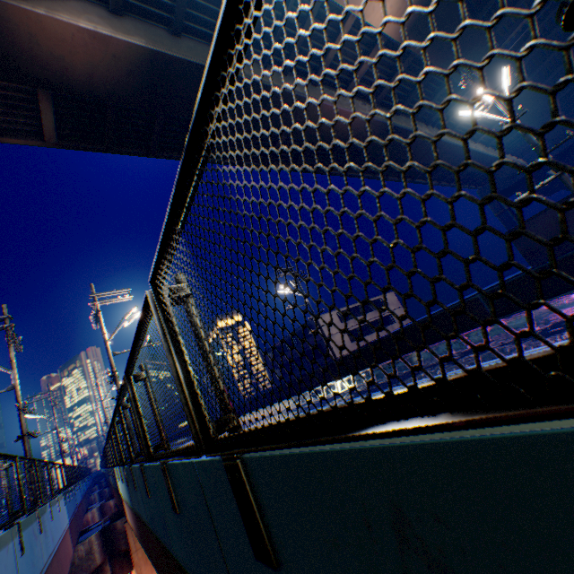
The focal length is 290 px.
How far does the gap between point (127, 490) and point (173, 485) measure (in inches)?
358

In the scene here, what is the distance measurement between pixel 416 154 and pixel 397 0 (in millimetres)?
12610

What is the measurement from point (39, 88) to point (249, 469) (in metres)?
12.6

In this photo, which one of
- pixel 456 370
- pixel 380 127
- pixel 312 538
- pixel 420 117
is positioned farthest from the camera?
pixel 420 117

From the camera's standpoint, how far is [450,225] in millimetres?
479

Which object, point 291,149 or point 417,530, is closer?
point 291,149

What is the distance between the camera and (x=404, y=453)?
79 centimetres

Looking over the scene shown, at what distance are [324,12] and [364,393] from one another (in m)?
15.3

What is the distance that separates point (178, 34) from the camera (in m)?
10.2

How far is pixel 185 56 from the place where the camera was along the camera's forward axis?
9.90 m

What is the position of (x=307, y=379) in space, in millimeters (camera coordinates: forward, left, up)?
(24547, -1726, -7939)

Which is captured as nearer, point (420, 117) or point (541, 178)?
point (420, 117)

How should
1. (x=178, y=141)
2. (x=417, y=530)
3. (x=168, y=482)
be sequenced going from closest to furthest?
(x=417, y=530), (x=168, y=482), (x=178, y=141)

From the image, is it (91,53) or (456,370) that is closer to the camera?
(456,370)

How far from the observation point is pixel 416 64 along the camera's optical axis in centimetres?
1641

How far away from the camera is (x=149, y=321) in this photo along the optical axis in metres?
2.33

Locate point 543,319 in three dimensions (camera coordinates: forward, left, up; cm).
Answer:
(850, -761, -97)

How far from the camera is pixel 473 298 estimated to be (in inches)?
534

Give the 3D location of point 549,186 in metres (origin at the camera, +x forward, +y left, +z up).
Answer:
(53.69, -49.07, 18.87)

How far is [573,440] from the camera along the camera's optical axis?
0.51 metres

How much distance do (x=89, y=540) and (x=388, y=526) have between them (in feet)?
71.1

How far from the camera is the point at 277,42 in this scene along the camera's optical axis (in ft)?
38.7

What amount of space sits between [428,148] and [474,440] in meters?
26.4
